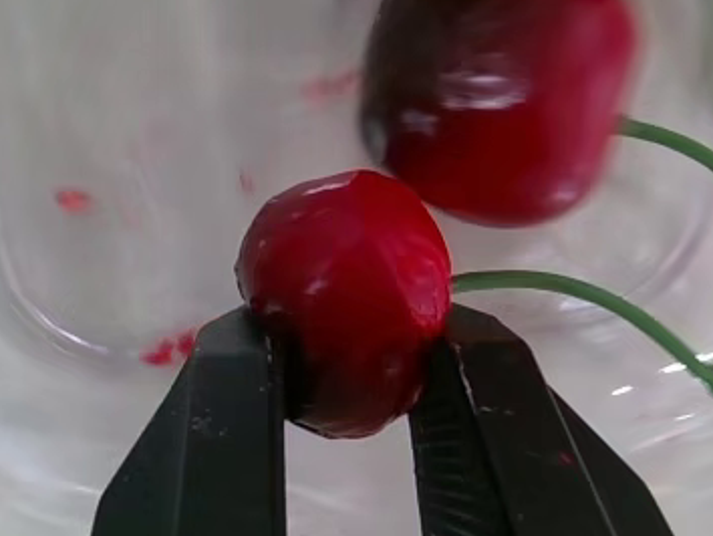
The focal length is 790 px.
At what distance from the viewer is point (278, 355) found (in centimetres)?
8.3

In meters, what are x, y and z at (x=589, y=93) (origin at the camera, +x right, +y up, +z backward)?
(0.024, 0.018, -0.087)

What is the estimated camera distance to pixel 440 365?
0.279 feet

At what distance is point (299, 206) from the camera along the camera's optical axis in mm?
86

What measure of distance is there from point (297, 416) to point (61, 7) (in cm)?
5.9

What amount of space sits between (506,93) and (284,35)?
32mm

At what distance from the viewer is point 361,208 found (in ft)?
0.28

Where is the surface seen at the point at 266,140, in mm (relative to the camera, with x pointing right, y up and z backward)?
(-12, 17, -106)

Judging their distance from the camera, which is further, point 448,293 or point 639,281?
point 639,281

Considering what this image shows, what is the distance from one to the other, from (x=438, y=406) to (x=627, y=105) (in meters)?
0.05

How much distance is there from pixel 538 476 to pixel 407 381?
2.1cm

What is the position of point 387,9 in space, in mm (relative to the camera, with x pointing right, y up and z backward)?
(4, 31, -96)

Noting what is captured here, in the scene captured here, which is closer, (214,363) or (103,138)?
(214,363)

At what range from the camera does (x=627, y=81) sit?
0.298 feet

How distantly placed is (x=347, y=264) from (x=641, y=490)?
0.03 m

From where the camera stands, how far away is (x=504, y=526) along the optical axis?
0.209ft

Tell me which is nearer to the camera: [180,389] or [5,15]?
[180,389]

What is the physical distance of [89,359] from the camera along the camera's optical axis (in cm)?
11.3

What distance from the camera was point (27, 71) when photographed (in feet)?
0.32

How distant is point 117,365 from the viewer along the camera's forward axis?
0.375ft

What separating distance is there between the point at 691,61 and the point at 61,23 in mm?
81
